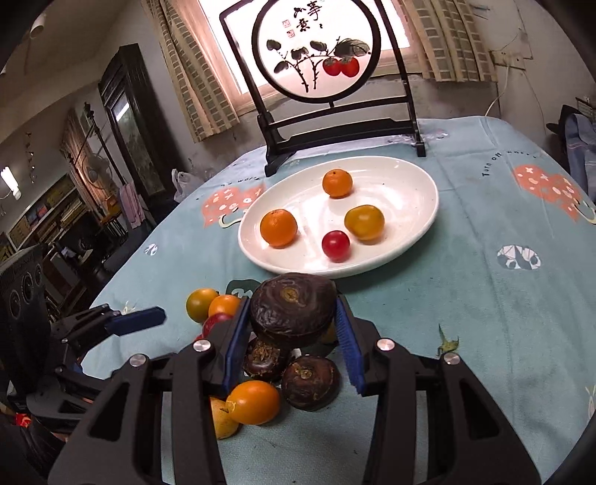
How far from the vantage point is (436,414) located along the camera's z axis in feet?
0.155

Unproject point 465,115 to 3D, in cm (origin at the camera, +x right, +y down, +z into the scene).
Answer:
(77.6, -58.3, 70.2)

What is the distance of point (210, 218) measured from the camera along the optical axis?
42.9cm

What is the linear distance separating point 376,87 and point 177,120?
131.0cm

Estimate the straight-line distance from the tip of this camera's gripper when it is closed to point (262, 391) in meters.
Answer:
0.067

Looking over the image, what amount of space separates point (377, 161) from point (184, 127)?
1.517 metres

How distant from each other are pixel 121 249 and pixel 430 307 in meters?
2.263

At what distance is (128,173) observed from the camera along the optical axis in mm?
1575

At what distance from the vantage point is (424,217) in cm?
21.0

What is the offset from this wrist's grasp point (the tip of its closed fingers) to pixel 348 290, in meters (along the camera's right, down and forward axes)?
(0.049, 0.007, 0.077)

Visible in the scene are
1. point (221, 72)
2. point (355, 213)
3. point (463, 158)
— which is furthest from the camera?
point (221, 72)

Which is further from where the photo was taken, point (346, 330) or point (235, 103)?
point (235, 103)

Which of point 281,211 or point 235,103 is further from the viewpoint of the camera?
point 235,103

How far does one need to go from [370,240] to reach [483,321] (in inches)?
5.63

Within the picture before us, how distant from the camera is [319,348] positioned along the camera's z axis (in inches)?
6.76

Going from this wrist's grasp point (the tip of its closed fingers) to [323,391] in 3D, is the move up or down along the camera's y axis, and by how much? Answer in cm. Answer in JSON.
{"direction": "down", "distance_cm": 5.9}

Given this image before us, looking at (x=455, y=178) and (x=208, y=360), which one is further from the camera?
(x=455, y=178)

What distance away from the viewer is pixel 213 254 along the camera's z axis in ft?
1.078

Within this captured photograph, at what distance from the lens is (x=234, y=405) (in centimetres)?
12.1

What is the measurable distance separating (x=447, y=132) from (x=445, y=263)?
420 mm

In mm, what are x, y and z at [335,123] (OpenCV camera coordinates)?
(200, -592, 1008)

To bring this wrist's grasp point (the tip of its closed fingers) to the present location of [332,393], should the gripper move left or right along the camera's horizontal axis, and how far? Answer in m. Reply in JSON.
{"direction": "right", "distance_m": 0.024}

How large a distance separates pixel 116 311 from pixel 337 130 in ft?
1.686

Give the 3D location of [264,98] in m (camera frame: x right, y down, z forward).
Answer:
(-0.164, -0.774, 1.043)

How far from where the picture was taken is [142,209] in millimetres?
1691

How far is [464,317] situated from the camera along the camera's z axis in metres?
0.136

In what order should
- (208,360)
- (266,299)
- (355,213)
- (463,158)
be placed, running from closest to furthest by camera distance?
(208,360) < (266,299) < (355,213) < (463,158)
